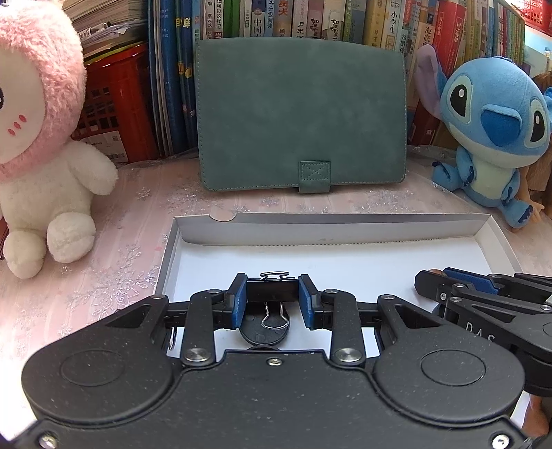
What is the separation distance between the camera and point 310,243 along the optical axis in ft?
0.673

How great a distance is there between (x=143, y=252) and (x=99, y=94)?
0.583 ft

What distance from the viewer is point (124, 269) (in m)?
0.180

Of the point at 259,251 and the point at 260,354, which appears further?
the point at 259,251

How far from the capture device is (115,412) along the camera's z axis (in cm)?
3.4

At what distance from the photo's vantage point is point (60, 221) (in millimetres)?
162

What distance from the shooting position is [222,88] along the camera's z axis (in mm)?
208

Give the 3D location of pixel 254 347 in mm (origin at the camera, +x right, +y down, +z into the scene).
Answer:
(-12, 78, 140)

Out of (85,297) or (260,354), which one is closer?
(260,354)

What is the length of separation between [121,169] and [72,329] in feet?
0.604

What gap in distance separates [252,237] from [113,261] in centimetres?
12.1

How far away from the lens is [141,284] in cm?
17.4

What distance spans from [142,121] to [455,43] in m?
0.388

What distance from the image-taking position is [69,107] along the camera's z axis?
0.134 metres

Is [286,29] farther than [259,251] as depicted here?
Yes

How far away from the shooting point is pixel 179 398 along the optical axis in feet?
0.141

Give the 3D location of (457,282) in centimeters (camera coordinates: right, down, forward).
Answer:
(12.1, 4.2, 13.5)
